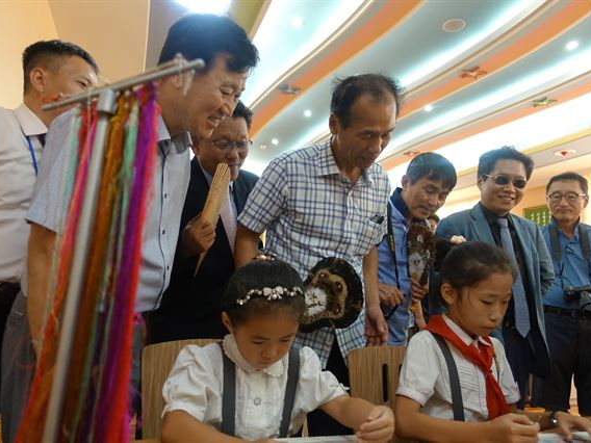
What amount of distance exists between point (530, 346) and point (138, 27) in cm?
357

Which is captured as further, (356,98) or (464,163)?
(464,163)

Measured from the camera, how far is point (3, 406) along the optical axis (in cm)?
108

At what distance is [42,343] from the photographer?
466 millimetres

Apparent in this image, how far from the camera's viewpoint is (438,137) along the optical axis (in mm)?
7187

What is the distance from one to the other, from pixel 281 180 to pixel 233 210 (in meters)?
0.37

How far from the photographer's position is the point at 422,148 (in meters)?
7.73

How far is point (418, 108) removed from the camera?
20.9 ft

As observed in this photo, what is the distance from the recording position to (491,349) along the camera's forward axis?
4.30ft

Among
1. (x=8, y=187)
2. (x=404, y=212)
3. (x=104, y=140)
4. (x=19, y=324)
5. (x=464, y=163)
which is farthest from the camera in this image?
(x=464, y=163)

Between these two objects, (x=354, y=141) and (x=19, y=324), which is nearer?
(x=19, y=324)

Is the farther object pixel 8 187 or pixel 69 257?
pixel 8 187

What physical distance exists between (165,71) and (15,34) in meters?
2.82

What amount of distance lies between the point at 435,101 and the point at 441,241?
4.70 meters

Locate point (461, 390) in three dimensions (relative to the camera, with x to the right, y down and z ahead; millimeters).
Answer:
(432, 440, 1193)

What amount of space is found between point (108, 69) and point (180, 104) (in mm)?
3821

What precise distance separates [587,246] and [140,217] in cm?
325

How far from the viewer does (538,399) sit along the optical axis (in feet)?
8.40

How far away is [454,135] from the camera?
7.05m

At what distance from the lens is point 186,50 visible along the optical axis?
41.3 inches

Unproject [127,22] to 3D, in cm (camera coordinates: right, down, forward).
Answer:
(-133, -158, 363)

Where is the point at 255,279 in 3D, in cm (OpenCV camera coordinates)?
(-10, 14, 112)

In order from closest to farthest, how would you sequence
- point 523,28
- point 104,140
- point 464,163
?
point 104,140, point 523,28, point 464,163
